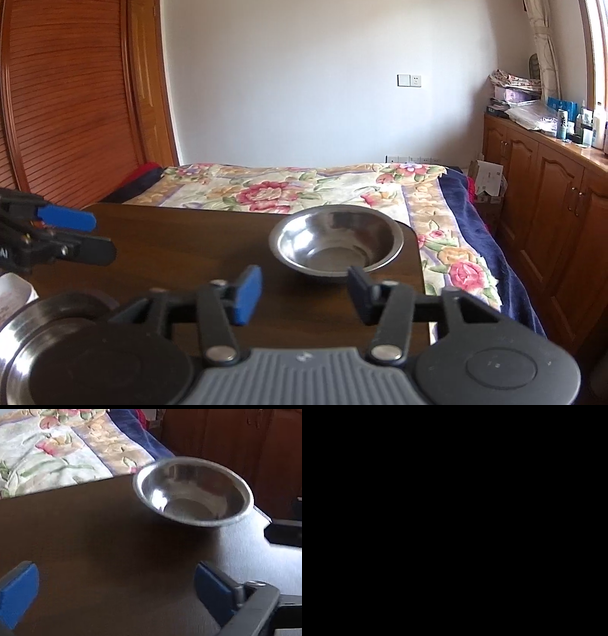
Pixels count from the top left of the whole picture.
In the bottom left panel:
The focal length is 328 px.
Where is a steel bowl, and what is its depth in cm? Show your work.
Position in the image: (194, 490)
Edges: (133, 475), (251, 507)
Apparent size = √((251 − 133)² + (507 − 475)²) = 122 px
Actual size ≈ 13.4 cm
Distance from the camera = focal length × actual size ÷ apparent size = 328 × 13.4 ÷ 122 = 36.0 cm
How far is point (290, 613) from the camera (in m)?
0.085
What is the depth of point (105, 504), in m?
0.379
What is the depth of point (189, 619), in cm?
25.1
